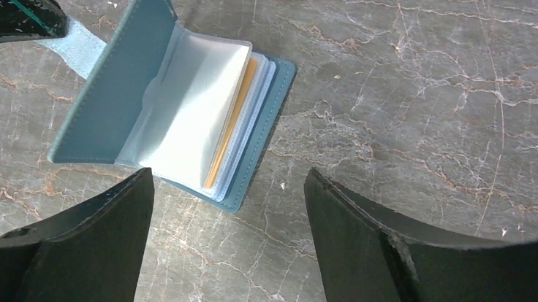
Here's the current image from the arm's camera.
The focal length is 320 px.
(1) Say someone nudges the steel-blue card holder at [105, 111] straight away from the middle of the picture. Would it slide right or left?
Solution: Left.
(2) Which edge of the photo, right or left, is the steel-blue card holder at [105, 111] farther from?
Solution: Right.
